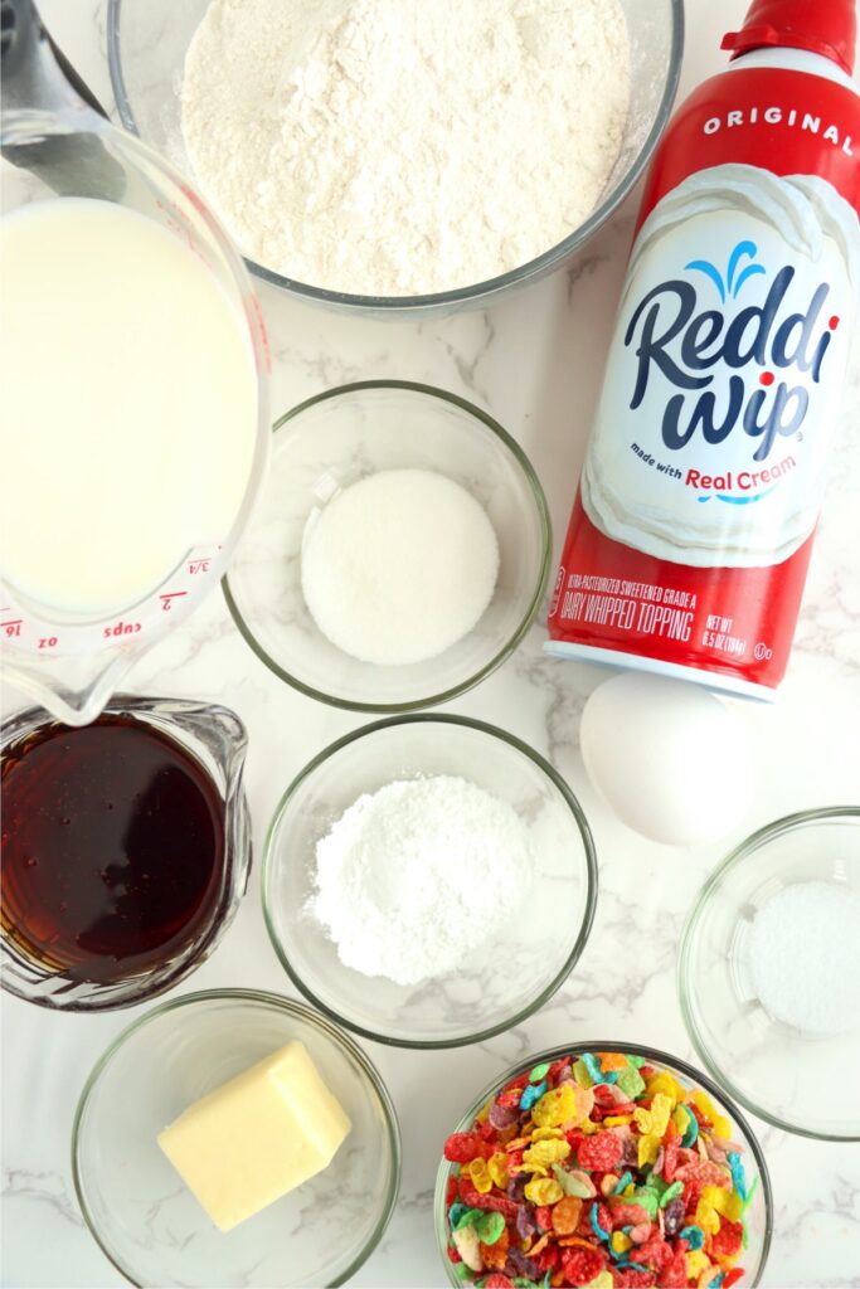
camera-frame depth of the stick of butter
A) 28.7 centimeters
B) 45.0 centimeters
B)
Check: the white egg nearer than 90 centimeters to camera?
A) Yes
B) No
A)
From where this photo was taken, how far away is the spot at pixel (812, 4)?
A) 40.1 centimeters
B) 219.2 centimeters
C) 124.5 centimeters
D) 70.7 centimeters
A)
